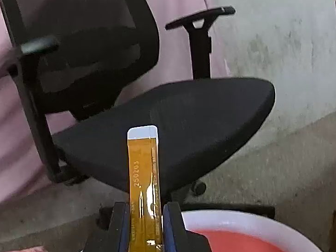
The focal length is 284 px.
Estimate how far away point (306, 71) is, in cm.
129.0
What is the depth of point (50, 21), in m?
0.65
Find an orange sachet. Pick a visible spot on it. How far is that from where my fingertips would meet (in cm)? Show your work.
Where the fingertips would meet: pixel (143, 215), depth ≈ 12.9 cm
Orange sachet: pixel (143, 193), depth ≈ 12.6 cm
Ahead = object depth − fingertip depth = 12.6 − 12.9 = -0.3 cm
Right of the fingertips ≈ 0.0 cm
Down from the fingertips ≈ -1.1 cm
Total distance = √(ahead² + right² + down²) = √((-0.3)² + 0.0² + (-1.1)²) = 1.1 cm
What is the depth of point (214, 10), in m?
0.67
